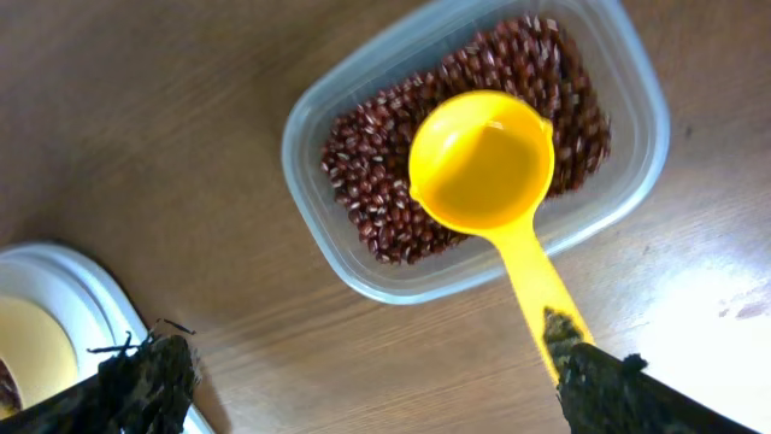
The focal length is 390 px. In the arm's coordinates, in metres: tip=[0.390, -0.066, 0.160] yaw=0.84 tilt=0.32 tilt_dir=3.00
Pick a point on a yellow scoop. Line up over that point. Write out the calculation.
Yellow scoop: pixel (483, 150)
Spot straight below the gripper: (425, 244)
Gap right in the image ~ 0.029 m
Gap up in the image ~ 0.052 m
Image right, in the arm's axes = (cos(yaw), sin(yaw)) = (cos(0.84), sin(0.84)) = (0.667, 0.745)
Image up, in the arm's axes = (-sin(yaw), cos(yaw)) = (-0.745, 0.667)
Move = gap right * image right + gap up * image up = 0.029 * (0.667, 0.745) + 0.052 * (-0.745, 0.667) = (-0.019, 0.056) m
Target = tip + move = (0.390, -0.066) + (-0.019, 0.056) = (0.371, -0.010) m
Length of the move = sqrt((-0.019)**2 + 0.056**2) = 0.059 m
Lined up already (within 0.02 m)? 0.059 >= 0.02, so no
